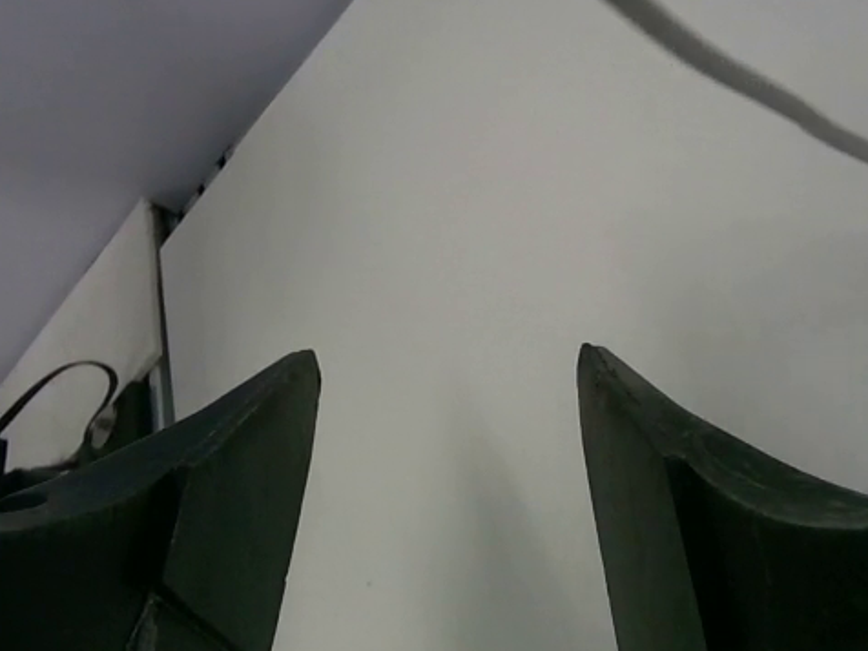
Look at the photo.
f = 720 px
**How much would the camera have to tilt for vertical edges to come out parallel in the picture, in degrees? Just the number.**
40

